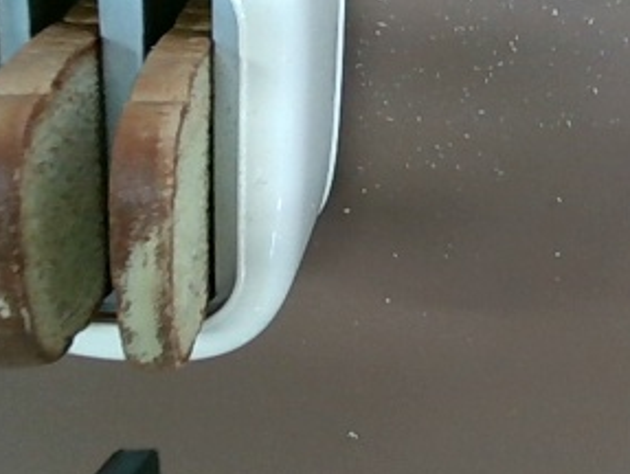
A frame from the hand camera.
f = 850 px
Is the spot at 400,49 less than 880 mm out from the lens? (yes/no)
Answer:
yes
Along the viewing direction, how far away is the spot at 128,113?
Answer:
It's 26.8 cm away.
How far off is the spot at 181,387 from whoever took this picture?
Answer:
Maybe 57.5 cm.
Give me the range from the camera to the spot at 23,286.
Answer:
I'd estimate 28.3 cm.
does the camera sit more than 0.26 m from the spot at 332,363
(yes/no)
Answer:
yes
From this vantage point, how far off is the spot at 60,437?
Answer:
Roughly 59.9 cm.
